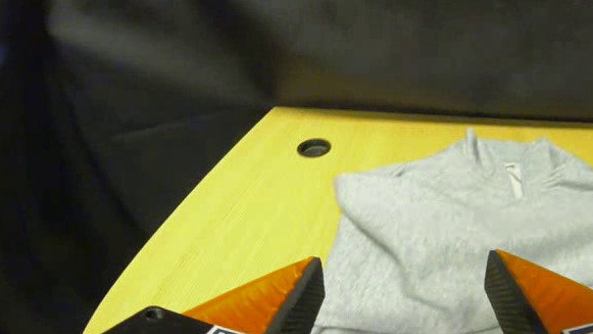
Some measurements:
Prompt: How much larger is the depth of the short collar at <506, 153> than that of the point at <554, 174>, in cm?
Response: 7.7

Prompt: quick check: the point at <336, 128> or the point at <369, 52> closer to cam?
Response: point at <369, 52>

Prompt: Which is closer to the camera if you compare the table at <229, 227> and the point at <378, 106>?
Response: table at <229, 227>

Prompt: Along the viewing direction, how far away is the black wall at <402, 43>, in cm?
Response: 45.5

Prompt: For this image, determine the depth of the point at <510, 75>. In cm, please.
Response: 42.1

